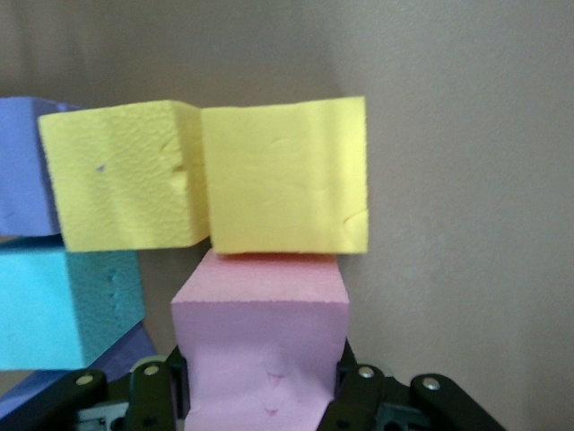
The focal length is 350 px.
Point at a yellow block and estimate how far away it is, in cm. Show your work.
Pixel: (285, 165)
Edges: (207, 183), (365, 174)
Apparent size = sqrt((365 - 207)^2 + (183 - 174)^2) = 158 px
True size ≈ 6.1 cm
Depth = focal length * true size / apparent size = 350 * 6.1 / 158 = 13.5 cm
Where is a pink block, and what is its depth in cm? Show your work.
Pixel: (262, 319)
Edges: (178, 340), (344, 340)
Apparent size = 344 - 178 = 166 px
True size ≈ 5.7 cm
Depth = focal length * true size / apparent size = 350 * 5.7 / 166 = 12.0 cm
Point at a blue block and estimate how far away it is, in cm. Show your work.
Pixel: (29, 215)
Edges: (39, 99), (39, 235)
Apparent size = 235 - 99 = 136 px
True size ≈ 5.9 cm
Depth = focal length * true size / apparent size = 350 * 5.9 / 136 = 15.2 cm
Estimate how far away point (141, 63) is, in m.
0.19
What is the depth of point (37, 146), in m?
0.15
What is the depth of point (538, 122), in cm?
17.3
